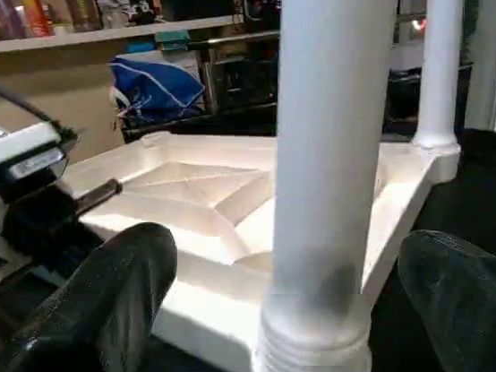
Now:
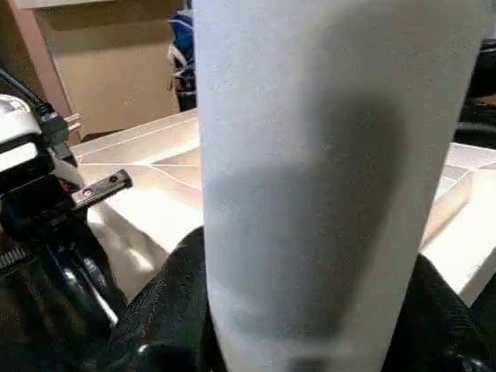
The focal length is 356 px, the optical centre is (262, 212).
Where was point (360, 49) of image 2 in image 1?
out of view
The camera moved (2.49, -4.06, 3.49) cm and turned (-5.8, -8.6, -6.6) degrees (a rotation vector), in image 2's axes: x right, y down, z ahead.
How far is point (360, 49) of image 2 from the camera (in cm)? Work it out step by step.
Same point in image 1: out of view, so can't triangulate
Depth ≈ 4.3 cm
